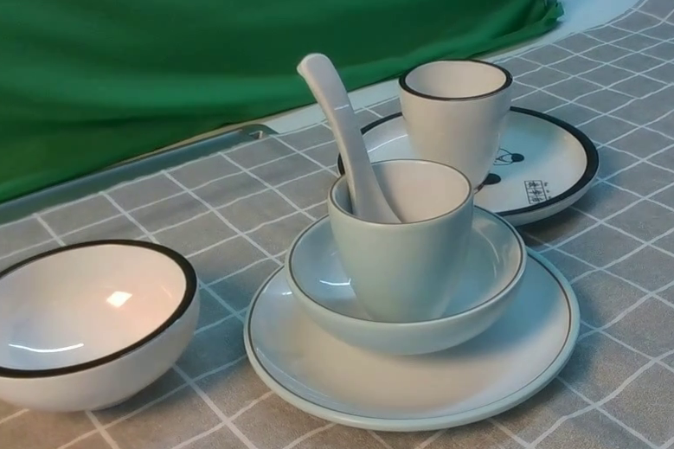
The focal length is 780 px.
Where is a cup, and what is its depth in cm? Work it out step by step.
Position in the image: (404, 257)
Edges: (337, 249), (470, 232)
Size in pixels = √((470 - 337)² + (249 - 232)²) = 134 px
Actual size ≈ 6.7 cm
Distance from the camera = focal length · actual size / size in pixels = 780 · 6.7 / 134 = 39.0 cm
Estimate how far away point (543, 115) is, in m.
0.63
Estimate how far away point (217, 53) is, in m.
0.65
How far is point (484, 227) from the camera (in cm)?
44.4
